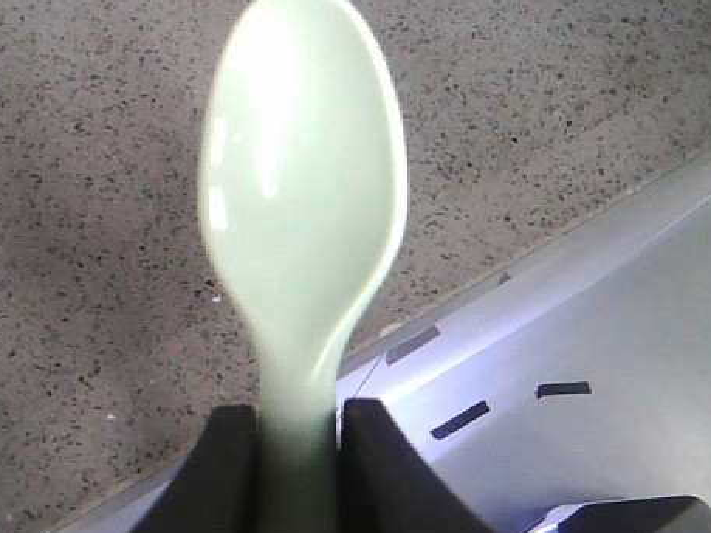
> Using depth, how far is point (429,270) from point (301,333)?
173 millimetres.
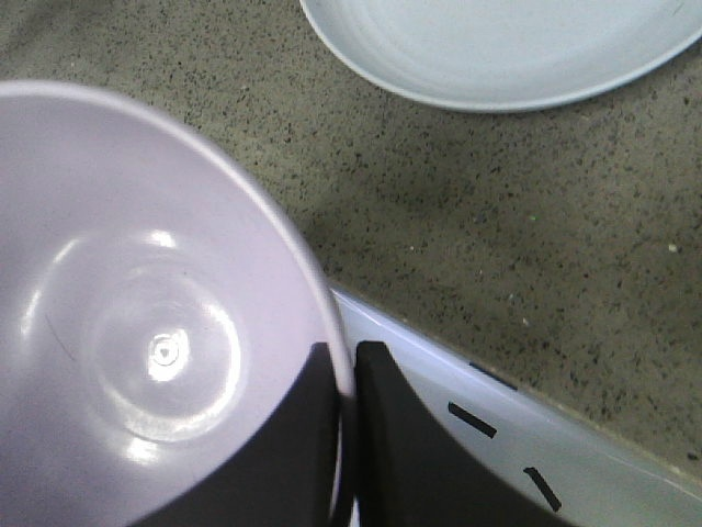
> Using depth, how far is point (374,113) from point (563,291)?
128 millimetres.
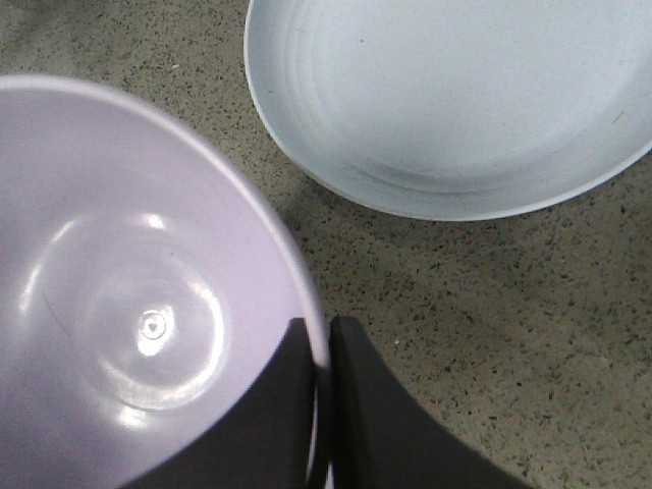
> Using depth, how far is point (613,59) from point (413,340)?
165 millimetres.
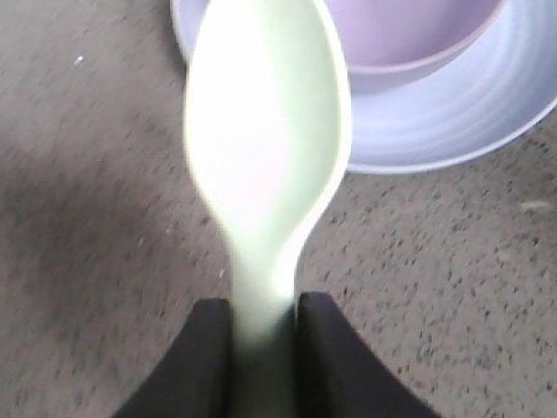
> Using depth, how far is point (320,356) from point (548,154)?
270 millimetres.
